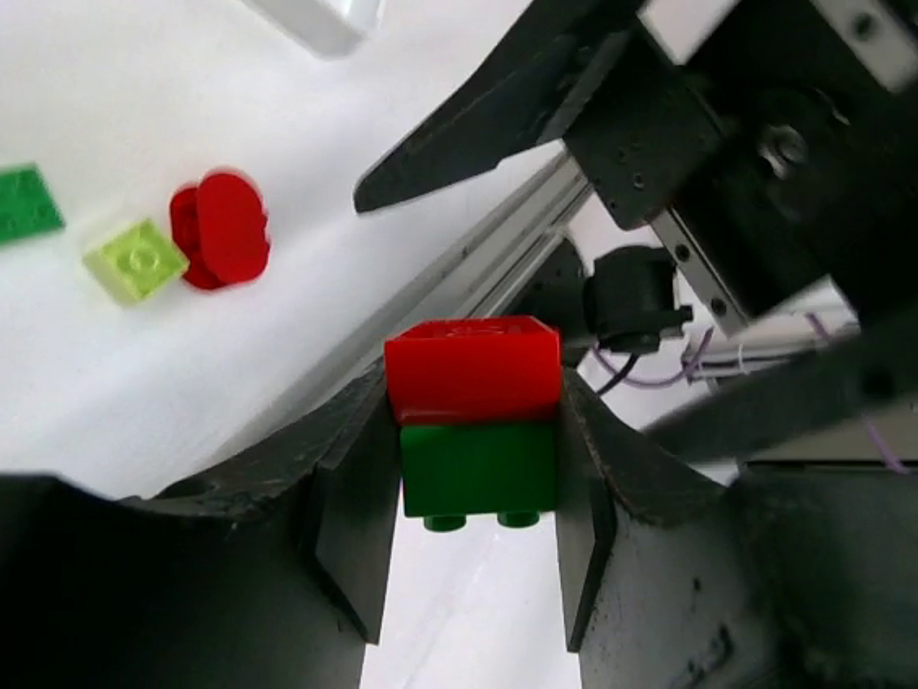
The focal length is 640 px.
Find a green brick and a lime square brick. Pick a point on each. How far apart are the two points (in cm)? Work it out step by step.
Green brick: at (21, 210), depth ≈ 28.4 cm
Lime square brick: at (140, 259), depth ≈ 31.2 cm
Difference across the image ≈ 4.3 cm
Depth difference = 31.2 - 28.4 = 2.8 cm
Straight-line distance = √(difference across the image² + depth difference²) = √(4.3² + 2.8²) = 5.1 cm
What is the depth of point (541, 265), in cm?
62.8
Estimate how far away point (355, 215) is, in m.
0.450
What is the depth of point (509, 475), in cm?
12.8
